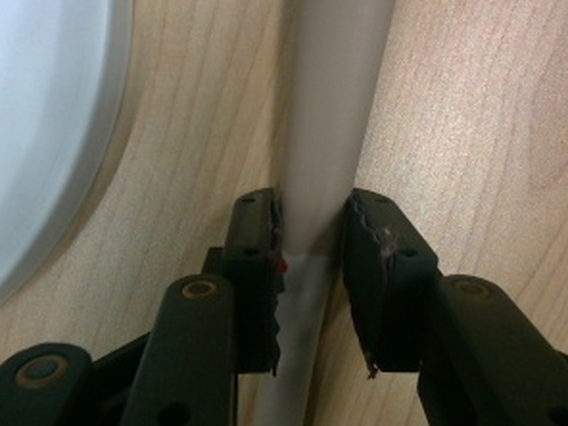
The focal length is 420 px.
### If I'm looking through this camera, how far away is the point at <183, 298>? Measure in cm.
About 6.6 cm from the camera.

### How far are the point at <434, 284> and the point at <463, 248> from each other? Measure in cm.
Approximately 4.3 cm.

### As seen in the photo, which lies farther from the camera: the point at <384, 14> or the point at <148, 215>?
That would be the point at <148, 215>.

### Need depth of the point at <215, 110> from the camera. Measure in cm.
That's 10.5 cm.

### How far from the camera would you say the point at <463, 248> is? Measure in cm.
Around 10.9 cm.

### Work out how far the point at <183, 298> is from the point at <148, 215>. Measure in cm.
approx 4.8 cm

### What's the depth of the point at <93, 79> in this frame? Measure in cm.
It's about 9.4 cm away.

